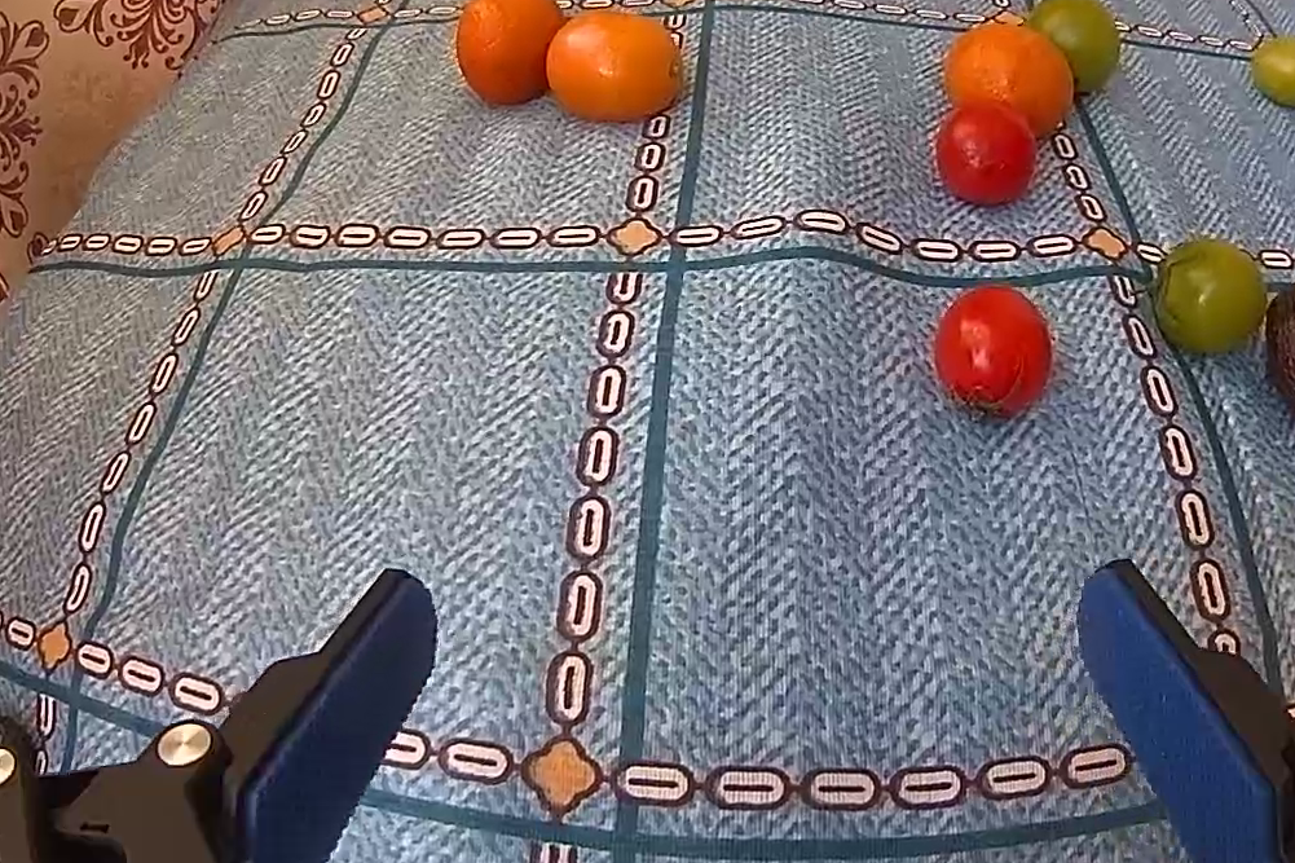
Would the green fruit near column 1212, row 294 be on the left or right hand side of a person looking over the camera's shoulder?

right

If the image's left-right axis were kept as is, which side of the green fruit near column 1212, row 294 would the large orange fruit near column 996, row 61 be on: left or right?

left

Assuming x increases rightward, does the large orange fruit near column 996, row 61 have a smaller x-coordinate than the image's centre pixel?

no

